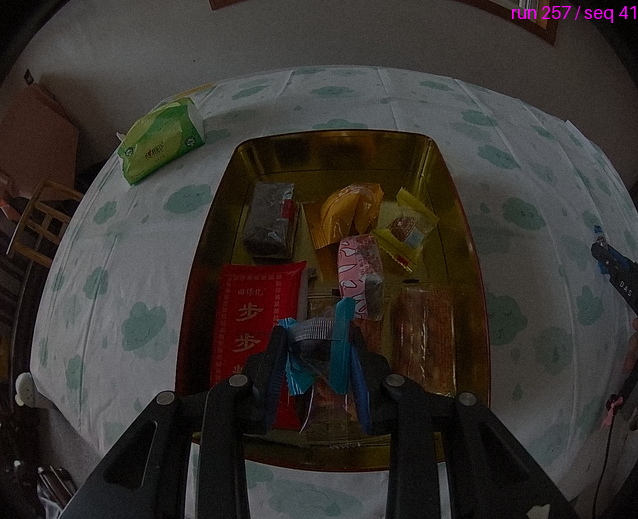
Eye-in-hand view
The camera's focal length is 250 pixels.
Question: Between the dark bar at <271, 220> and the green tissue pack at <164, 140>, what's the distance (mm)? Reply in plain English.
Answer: The real-world distance between the dark bar at <271, 220> and the green tissue pack at <164, 140> is approximately 234 mm.

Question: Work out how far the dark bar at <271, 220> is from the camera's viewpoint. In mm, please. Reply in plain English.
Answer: The estimated depth of the dark bar at <271, 220> from the camera is 178 mm.

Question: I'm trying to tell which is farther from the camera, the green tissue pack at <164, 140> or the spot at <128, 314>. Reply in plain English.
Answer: Of the green tissue pack at <164, 140> and the spot at <128, 314>, the one with the larger depth is the green tissue pack at <164, 140>.

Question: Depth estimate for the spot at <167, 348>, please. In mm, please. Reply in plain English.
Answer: The distance between the lens and the spot at <167, 348> is 175 mm.

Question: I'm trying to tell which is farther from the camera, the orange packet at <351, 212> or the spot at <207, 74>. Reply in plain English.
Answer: Of the orange packet at <351, 212> and the spot at <207, 74>, the one with the larger depth is the spot at <207, 74>.

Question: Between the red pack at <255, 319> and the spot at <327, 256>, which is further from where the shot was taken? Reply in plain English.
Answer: In terms of distance to the camera, between the spot at <327, 256> and the red pack at <255, 319> the larger belongs to the spot at <327, 256>.

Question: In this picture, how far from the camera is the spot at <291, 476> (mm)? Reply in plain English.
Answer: Looking through the camera, the spot at <291, 476> is about 128 mm away.

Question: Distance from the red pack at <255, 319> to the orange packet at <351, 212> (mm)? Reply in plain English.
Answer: Measured point to point, the orange packet at <351, 212> and the red pack at <255, 319> are 96 mm apart.

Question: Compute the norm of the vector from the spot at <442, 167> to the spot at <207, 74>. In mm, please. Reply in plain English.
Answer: The vector from the spot at <442, 167> to the spot at <207, 74> has a length of 1331 mm.

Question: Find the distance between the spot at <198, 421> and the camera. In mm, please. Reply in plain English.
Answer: The spot at <198, 421> has a depth from the camera of 62 mm.

